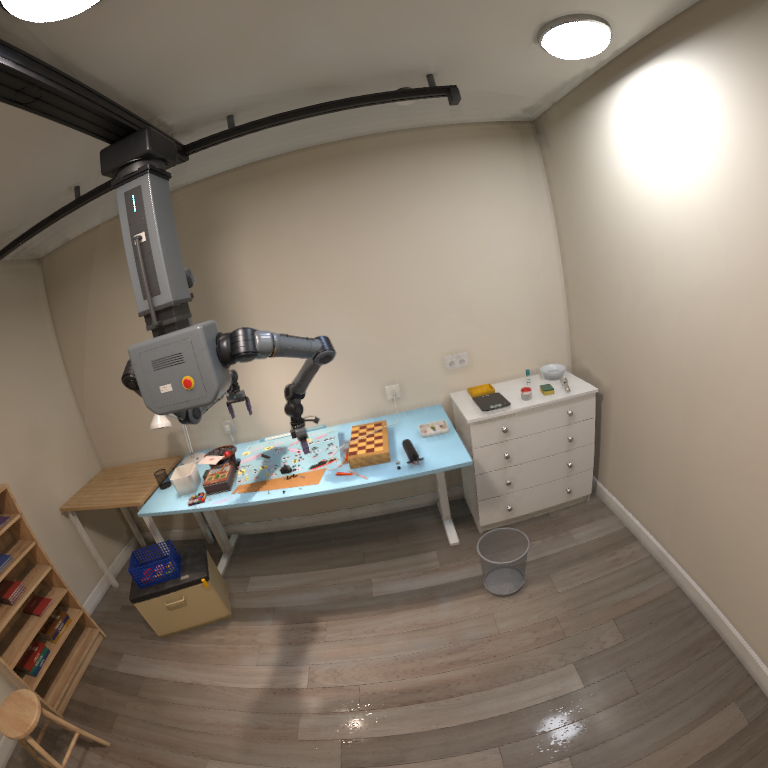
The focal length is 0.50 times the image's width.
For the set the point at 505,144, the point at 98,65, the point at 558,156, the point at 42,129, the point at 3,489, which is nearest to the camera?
the point at 98,65

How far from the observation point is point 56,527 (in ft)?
5.767

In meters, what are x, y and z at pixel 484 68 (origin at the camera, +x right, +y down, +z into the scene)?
(0.430, -1.349, 1.199)

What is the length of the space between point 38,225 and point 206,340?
4.543ft

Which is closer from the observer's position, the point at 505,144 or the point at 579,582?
the point at 579,582

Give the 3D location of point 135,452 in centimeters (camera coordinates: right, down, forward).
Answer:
(-184.7, 50.9, 239.0)

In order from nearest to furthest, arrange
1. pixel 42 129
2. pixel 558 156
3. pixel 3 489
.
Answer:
pixel 42 129 < pixel 3 489 < pixel 558 156

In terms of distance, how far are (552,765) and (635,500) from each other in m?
1.468

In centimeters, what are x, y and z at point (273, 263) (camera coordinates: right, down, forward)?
(-64.6, -70.4, 209.2)

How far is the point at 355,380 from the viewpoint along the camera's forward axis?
2.320m

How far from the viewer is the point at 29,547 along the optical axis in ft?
4.228

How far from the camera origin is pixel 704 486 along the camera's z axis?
3.890 feet

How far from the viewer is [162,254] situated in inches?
41.56

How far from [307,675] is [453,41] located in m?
2.714

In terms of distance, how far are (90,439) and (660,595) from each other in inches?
151.01

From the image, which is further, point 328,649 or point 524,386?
point 524,386

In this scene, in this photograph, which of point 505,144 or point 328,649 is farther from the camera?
point 505,144

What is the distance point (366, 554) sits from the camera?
7.279ft

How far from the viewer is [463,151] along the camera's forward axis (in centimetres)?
194.8

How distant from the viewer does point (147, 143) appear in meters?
0.905

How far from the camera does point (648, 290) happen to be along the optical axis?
140.2 cm

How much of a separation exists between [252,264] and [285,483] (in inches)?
49.78

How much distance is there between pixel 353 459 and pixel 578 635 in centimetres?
137.5
